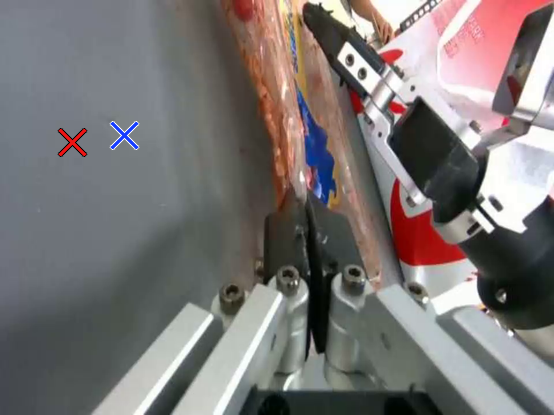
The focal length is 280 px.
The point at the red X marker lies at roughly 3.4 in from the camera.
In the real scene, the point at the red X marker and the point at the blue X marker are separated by 0.7 in, point to point.
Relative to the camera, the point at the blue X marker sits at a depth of 4.0 in.
